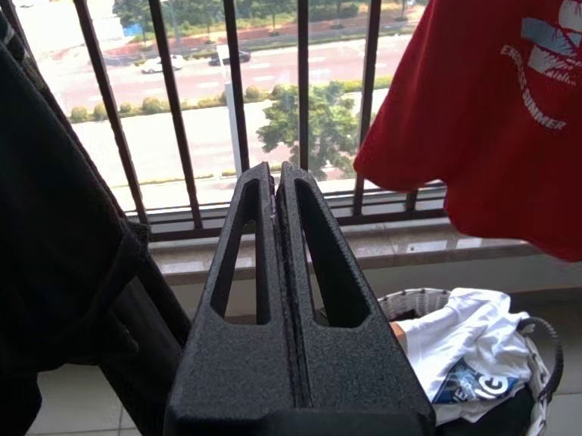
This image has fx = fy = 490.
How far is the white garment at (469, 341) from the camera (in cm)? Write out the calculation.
Actual size ≈ 21.3 cm
Endpoints: (449, 295), (497, 404)
Size in pixels = √((497 - 449)² + (404 - 295)²) = 119 px
Distance from the camera = focal length · actual size / size in pixels = 490 · 21.3 / 119 = 87.7 cm
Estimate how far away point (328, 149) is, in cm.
113.0
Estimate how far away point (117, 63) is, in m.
0.99
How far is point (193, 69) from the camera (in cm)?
99.6
